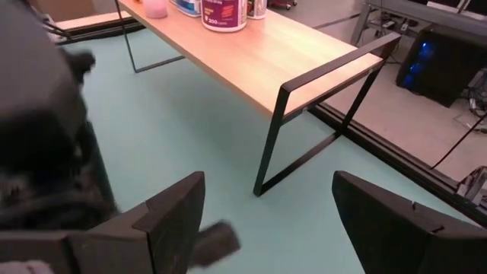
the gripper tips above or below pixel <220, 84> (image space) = below
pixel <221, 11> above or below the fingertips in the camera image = above
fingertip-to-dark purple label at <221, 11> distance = 0.289 meters
